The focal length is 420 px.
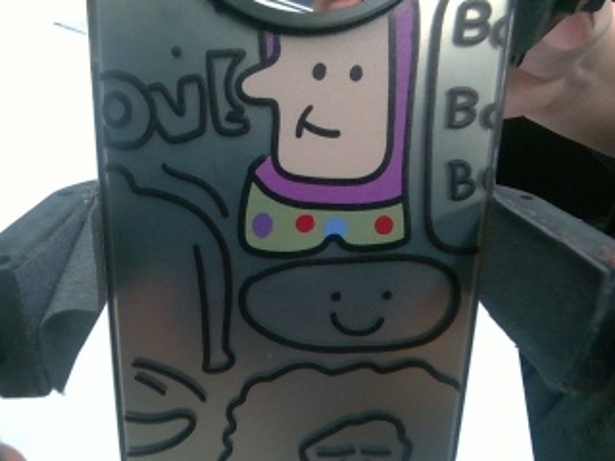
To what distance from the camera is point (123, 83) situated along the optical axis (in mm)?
69

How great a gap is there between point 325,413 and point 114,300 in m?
0.049

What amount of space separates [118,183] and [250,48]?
3.3 centimetres

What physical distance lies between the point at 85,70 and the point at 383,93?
11.99 inches

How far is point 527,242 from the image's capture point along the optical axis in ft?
0.253

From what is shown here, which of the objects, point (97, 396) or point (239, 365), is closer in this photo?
point (239, 365)

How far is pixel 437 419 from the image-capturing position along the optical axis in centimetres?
9.2

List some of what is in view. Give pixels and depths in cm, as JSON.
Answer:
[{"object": "phone case", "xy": [295, 239], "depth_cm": 7.8}]

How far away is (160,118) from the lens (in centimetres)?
7.1

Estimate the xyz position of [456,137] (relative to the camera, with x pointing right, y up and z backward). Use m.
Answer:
(0.027, 0.017, -0.079)

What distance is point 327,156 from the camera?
0.076 m

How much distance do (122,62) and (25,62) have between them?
298 mm

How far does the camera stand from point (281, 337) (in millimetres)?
82

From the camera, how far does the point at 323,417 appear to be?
0.088m

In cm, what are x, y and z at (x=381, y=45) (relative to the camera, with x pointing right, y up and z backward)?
(1.3, 3.2, -7.3)

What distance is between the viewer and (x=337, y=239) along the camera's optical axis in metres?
0.079

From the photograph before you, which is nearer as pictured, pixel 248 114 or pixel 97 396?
pixel 248 114

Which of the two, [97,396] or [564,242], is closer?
[564,242]
